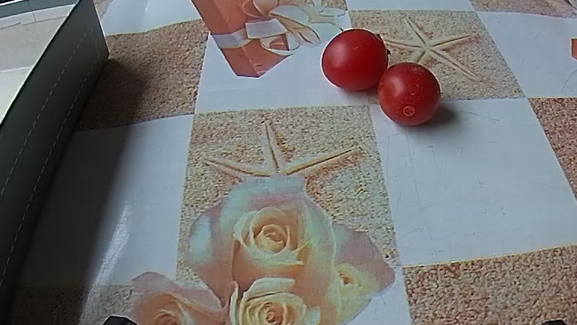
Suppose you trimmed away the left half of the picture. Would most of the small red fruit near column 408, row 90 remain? Yes.
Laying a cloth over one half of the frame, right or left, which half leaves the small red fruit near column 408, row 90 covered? Right.
